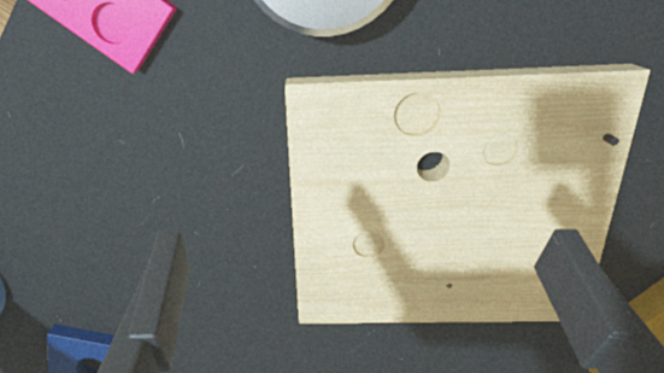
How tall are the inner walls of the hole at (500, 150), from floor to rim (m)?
0.003
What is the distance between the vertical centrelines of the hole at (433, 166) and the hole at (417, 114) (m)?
0.035
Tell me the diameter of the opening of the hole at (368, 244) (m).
0.021
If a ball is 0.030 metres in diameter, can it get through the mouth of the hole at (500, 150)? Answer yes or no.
No
